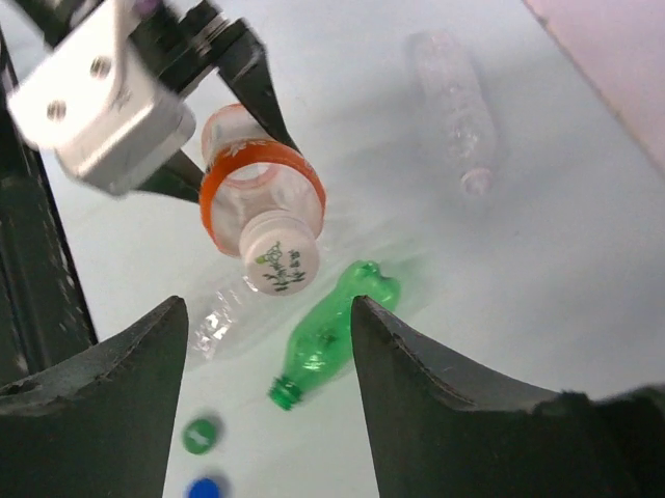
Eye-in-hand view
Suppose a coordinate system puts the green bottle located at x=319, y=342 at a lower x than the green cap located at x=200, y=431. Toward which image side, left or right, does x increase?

left

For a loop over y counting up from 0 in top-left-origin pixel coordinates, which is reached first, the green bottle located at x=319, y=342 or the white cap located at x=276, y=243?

the white cap

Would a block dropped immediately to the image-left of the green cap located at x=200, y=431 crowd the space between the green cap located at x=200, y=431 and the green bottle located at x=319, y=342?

no

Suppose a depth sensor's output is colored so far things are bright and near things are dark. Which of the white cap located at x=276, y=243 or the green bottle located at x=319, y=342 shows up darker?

the white cap

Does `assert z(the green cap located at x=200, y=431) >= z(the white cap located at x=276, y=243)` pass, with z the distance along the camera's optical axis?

yes

